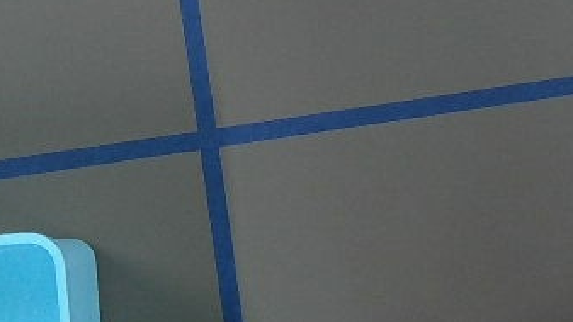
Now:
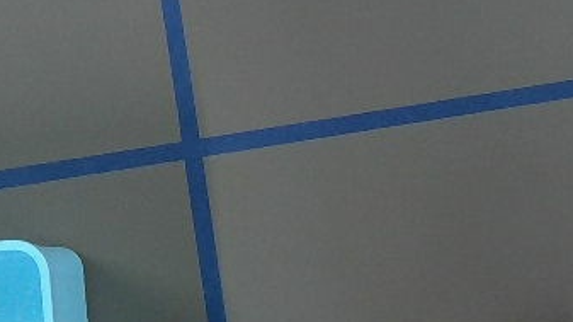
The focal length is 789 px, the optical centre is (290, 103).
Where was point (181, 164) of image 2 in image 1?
[196, 154]
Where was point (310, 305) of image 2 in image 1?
[328, 301]
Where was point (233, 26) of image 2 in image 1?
[252, 13]
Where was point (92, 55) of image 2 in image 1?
[106, 41]
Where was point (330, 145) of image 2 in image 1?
[350, 137]
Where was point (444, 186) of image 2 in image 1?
[467, 180]
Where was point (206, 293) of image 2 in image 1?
[222, 288]
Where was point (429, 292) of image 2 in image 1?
[450, 288]
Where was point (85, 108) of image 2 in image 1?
[99, 95]
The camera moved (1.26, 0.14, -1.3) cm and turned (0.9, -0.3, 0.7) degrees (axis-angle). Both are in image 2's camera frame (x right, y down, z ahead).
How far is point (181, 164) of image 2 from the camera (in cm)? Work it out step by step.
Same point in image 1: (196, 154)
Lens distortion: small
Corrected for the turn = (196, 154) rotated by (-0.9, 0.3, -0.7) degrees = (201, 168)
Shift in x = 201 - 181 = 20 px
Pixels from centre = 201 - 290 = -89 px
Depth = (focal length * move right - pixels from centre * move ahead) / shift = (789 * 1.26 - (-89) * (-1.3)) / 20 = (994.14 - 115.7) / 20 = 878.44 / 20 = 43.9 cm
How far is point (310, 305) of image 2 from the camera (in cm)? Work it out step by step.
Same point in image 1: (328, 301)
Lens distortion: small
Corrected for the turn = (328, 301) rotated by (-0.9, 0.3, -0.7) degrees = (335, 314)
Shift in x = 335 - 310 = 25 px
Pixels from centre = 335 - 290 = 45 px
Depth = (focal length * move right - pixels from centre * move ahead) / shift = (789 * 1.26 - 45 * (-1.3)) / 25 = (994.14 - (-58.5)) / 25 = 1052.64 / 25 = 42.1 cm
